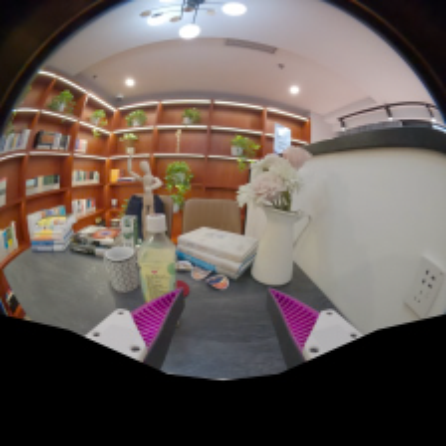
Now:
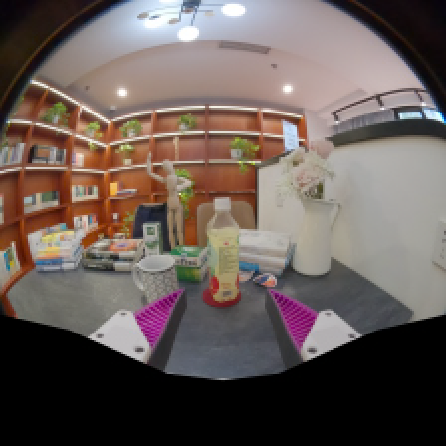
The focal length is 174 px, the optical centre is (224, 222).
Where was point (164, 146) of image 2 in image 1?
[166, 137]
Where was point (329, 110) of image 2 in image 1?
[336, 115]
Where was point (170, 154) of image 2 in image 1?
[171, 145]
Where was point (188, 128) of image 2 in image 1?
[191, 121]
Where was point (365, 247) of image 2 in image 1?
[330, 265]
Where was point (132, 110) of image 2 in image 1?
[138, 100]
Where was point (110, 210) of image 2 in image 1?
[109, 195]
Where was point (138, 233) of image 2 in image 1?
hidden
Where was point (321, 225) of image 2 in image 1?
[280, 236]
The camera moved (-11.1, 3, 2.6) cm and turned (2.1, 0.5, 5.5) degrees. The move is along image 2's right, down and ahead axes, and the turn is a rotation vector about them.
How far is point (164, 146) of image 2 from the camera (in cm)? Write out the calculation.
In image 1: (166, 137)
Lens distortion: too large to triangulate
Depth: about 231.3 cm
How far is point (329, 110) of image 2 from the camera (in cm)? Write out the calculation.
In image 1: (336, 115)
Lens distortion: too large to triangulate
Depth: about 199.7 cm
